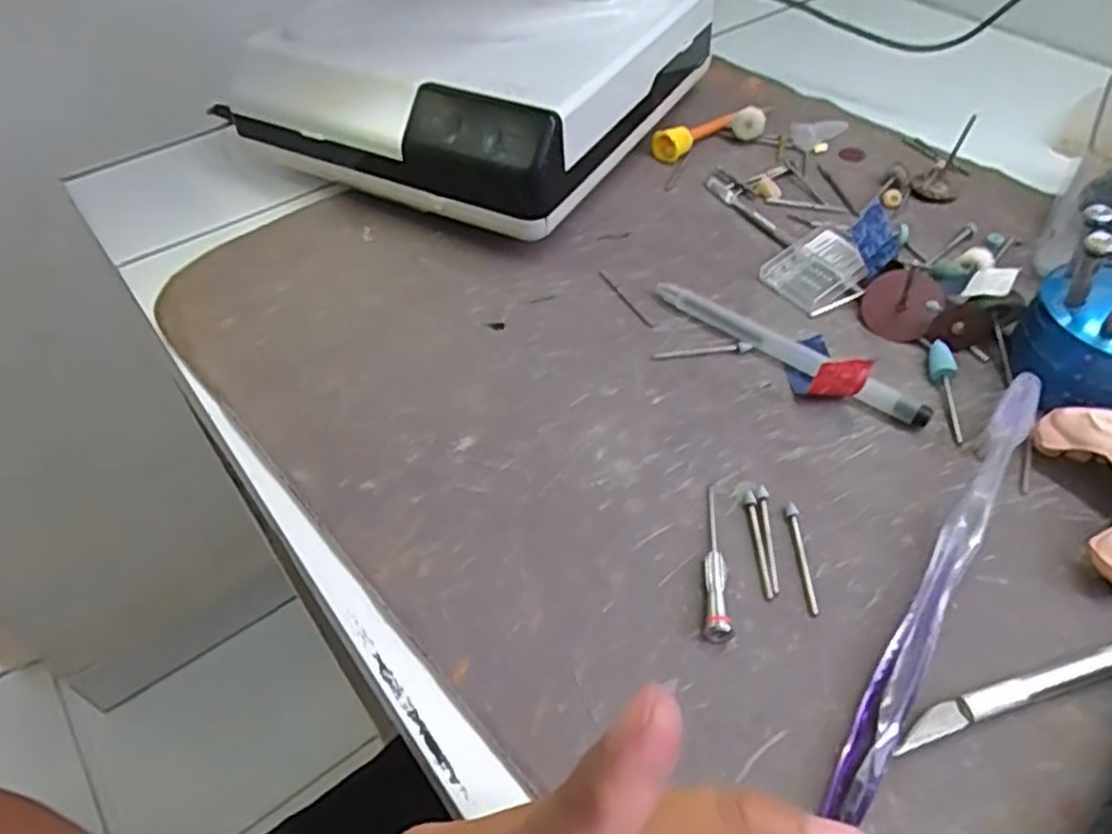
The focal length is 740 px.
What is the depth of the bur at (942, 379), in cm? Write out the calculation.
Edges: (946, 344), (953, 441)
Actual span across the line of sight: about 3.9 cm
Span in pixels = sqrt((953 - 946)^2 + (441 - 344)^2) = 97 px
Distance = focal length * actual span / span in pixels = 740 * 3.9 / 97 = 29.8 cm
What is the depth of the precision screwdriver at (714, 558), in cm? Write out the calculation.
Edges: (713, 486), (712, 642)
Actual span across the line of sight: about 5.3 cm
Span in pixels = sqrt((713 - 712)^2 + (642 - 486)^2) = 156 px
Distance = focal length * actual span / span in pixels = 740 * 5.3 / 156 = 25.1 cm
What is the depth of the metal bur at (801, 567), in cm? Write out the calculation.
Edges: (788, 503), (813, 617)
Actual span across the line of sight: about 4.0 cm
Span in pixels = sqrt((813 - 788)^2 + (617 - 503)^2) = 117 px
Distance = focal length * actual span / span in pixels = 740 * 4.0 / 117 = 25.3 cm
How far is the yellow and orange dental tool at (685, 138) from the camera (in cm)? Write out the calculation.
Edges: (650, 141), (731, 123)
Actual span across the line of sight: about 4.7 cm
Span in pixels = sqrt((731 - 650)^2 + (141 - 123)^2) = 83 px
Distance = focal length * actual span / span in pixels = 740 * 4.7 / 83 = 41.9 cm
